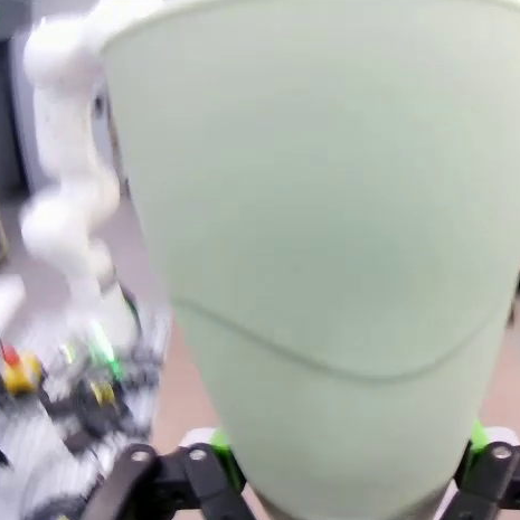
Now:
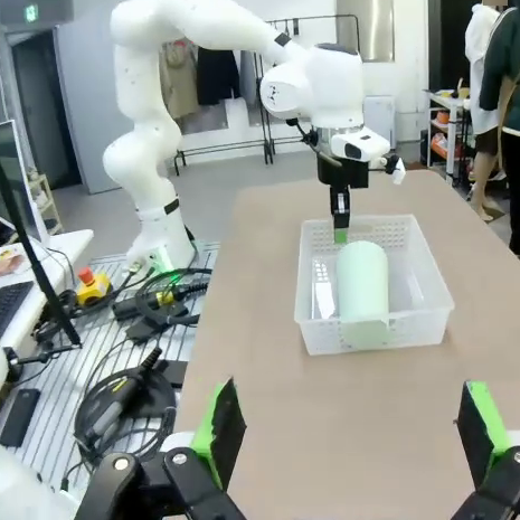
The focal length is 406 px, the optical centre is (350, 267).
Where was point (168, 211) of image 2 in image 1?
[103, 290]
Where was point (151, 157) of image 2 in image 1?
[80, 224]
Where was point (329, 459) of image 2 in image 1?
out of view
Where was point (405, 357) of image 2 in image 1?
out of view
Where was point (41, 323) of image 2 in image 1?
out of view
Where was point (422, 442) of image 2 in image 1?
out of view
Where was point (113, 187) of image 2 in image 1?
hidden
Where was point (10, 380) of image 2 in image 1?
out of view
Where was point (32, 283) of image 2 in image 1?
out of view
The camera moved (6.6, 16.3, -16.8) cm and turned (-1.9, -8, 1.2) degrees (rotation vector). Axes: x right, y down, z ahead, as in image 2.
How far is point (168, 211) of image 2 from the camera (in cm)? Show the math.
In image 1: (103, 290)
Lens distortion: too large to triangulate
Depth by eye ≈ 93.3 cm
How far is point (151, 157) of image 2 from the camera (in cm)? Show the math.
In image 1: (80, 224)
Lens distortion: too large to triangulate
Depth by eye ≈ 83.7 cm
